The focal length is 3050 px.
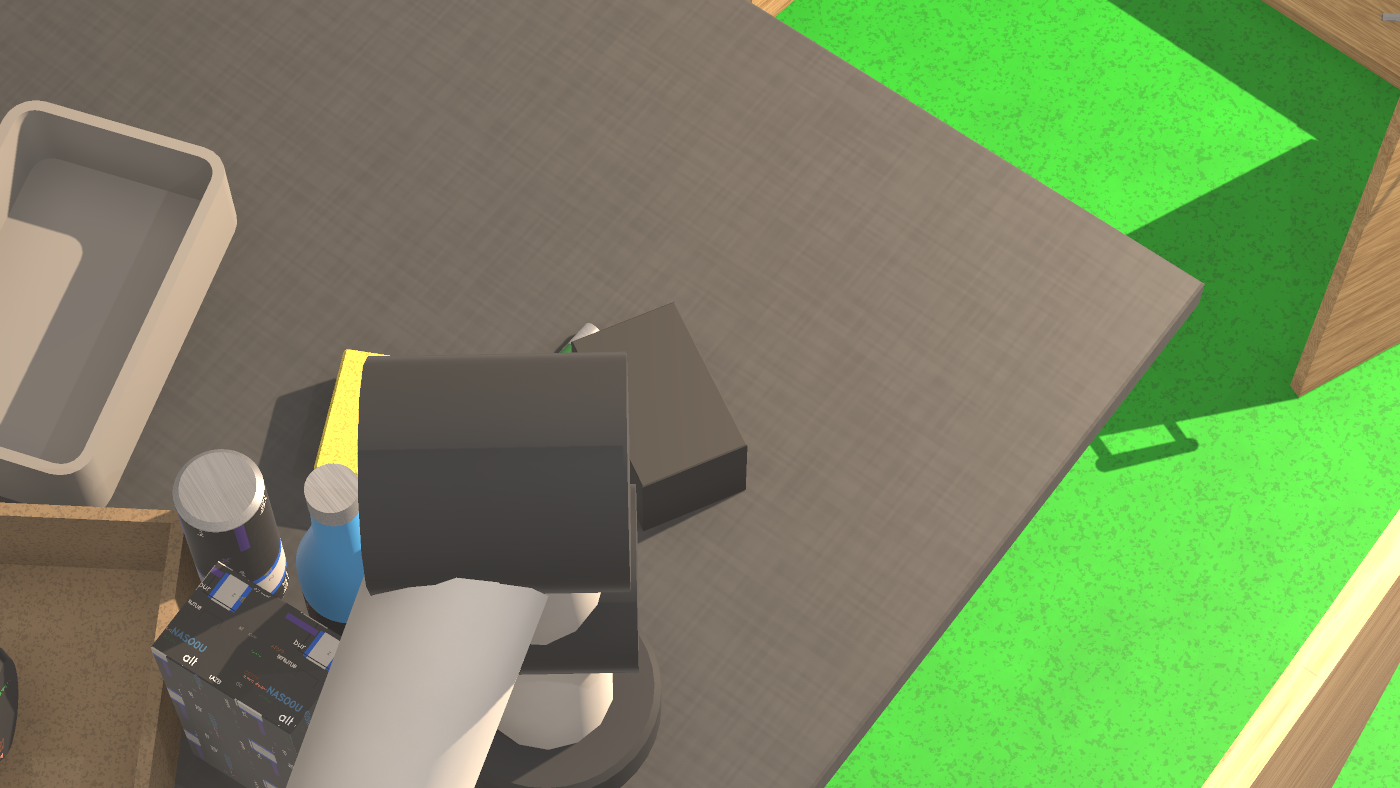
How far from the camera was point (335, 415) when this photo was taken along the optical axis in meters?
1.895

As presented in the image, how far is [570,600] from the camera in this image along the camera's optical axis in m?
1.502

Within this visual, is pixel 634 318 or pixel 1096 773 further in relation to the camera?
pixel 1096 773

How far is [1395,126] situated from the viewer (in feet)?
7.908

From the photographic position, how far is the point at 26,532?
1.837 m

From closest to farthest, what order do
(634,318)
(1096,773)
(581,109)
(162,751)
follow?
(162,751)
(634,318)
(581,109)
(1096,773)

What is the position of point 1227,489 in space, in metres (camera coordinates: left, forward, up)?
(-0.479, 2.769, -0.087)

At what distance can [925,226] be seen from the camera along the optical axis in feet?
6.554

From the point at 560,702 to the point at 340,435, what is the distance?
259 millimetres

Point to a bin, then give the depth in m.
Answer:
(95, 290), 1.970 m

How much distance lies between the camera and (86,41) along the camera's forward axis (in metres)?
2.062

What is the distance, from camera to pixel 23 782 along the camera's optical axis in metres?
1.815

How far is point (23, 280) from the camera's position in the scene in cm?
197.3

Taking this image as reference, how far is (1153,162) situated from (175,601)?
55.10 inches

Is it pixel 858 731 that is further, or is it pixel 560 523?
pixel 858 731

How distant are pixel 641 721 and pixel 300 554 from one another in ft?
0.754

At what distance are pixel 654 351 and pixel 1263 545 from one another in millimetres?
1028

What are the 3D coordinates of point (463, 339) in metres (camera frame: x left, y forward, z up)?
(0.152, 1.958, 0.035)
